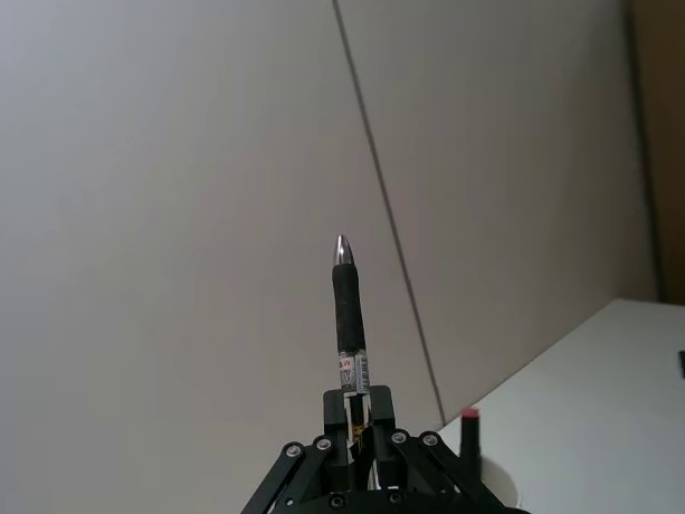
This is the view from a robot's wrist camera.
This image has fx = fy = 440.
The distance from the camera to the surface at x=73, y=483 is 0.35 m.
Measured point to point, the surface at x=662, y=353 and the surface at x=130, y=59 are 0.74 m apart.
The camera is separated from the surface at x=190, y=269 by 0.39 m.
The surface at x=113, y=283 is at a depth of 0.36 m.
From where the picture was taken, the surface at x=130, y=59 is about 0.36 m away.
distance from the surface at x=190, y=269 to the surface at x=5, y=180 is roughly 0.15 m
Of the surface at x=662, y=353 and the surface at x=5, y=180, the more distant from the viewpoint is the surface at x=662, y=353.
